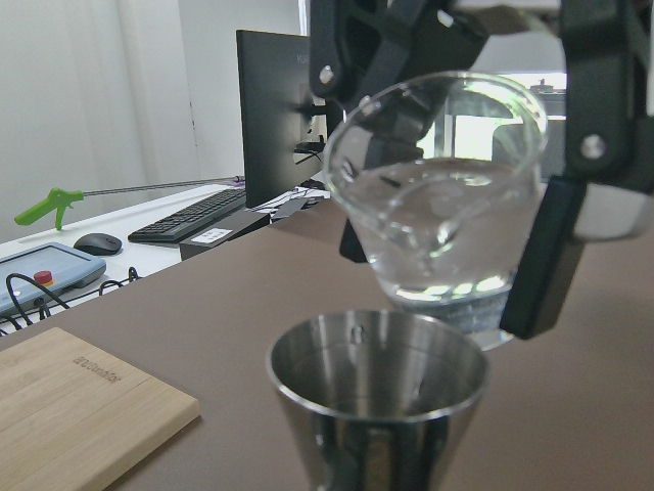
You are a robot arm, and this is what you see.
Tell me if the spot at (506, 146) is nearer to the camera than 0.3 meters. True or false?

true

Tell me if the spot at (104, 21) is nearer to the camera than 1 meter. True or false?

false

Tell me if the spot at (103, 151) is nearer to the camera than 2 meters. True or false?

false

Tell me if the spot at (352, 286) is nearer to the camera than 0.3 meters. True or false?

false

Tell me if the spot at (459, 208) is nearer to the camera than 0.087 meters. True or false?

false

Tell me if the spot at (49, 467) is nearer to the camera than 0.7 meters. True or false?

true

